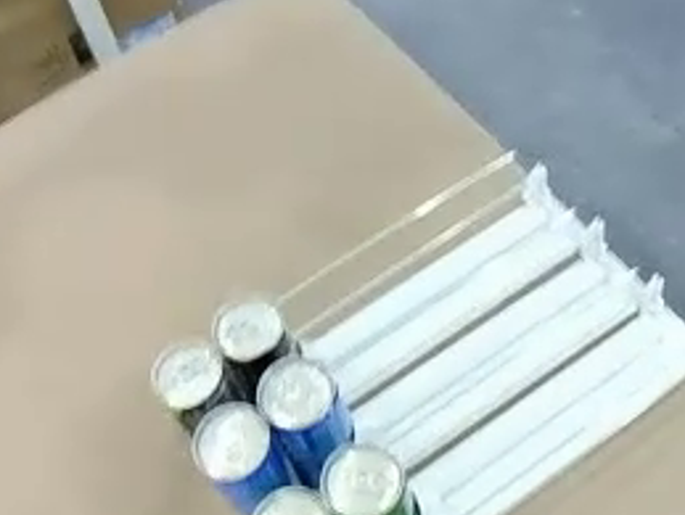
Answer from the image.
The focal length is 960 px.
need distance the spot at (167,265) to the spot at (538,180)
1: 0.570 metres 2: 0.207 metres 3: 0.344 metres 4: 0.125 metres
3
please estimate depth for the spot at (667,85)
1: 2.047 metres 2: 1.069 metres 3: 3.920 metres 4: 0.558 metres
1
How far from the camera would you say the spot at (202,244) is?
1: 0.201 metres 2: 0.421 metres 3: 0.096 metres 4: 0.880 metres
4
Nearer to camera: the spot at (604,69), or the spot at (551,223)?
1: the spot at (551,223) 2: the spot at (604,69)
1
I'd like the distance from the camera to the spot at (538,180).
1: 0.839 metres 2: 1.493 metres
1
